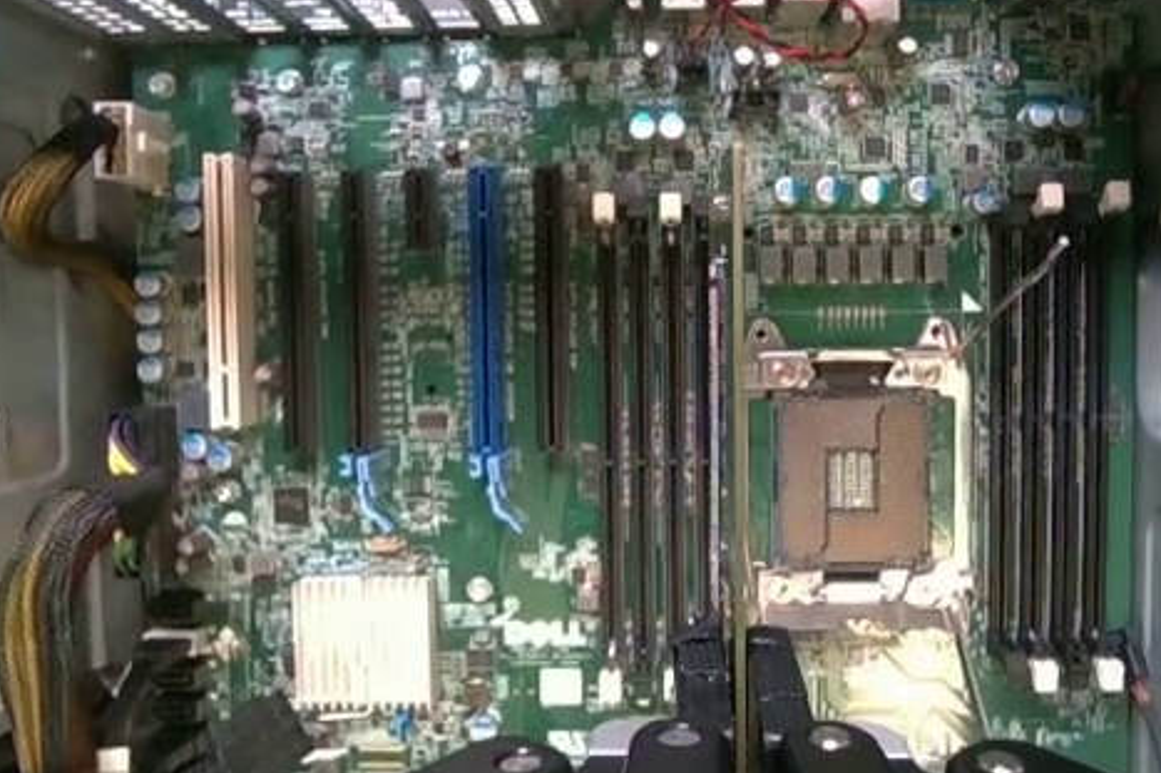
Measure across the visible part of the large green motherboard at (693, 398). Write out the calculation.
Actual size ~ 30.5 cm
Edges: (182, 445), (1130, 359)
Apparent size = sqrt((1130 - 182)**2 + (445 - 359)**2) = 952 px
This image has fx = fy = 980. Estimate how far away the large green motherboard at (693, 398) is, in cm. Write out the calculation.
Depth = focal length * actual size / apparent size = 980 * 30.5 / 952 = 31.4 cm
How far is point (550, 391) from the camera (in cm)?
31.4
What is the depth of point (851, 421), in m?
0.313
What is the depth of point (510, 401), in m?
0.317
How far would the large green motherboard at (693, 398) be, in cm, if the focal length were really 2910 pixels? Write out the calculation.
Depth = focal length * actual size / apparent size = 2910 * 30.5 / 952 = 93.2 cm
